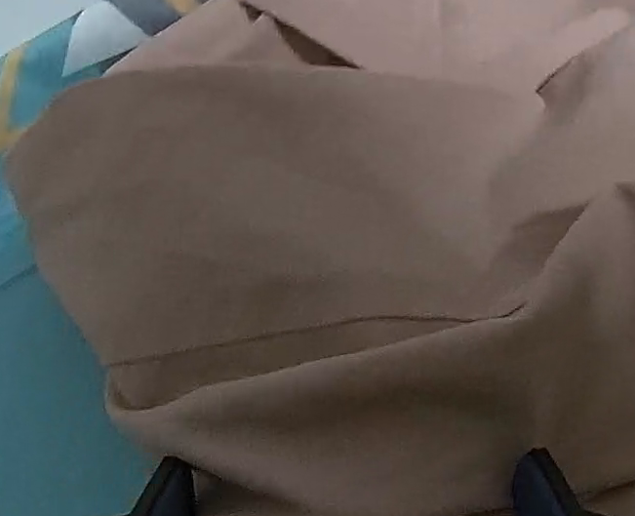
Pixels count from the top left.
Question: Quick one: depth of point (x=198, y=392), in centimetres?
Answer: 11.0

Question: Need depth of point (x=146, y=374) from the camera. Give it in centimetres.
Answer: 12.1

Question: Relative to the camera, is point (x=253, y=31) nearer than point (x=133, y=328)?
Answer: No

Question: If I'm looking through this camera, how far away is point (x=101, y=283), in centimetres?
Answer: 13.0

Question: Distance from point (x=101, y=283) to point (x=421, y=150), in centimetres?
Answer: 7.6

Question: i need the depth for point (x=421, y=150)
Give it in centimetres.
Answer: 12.7

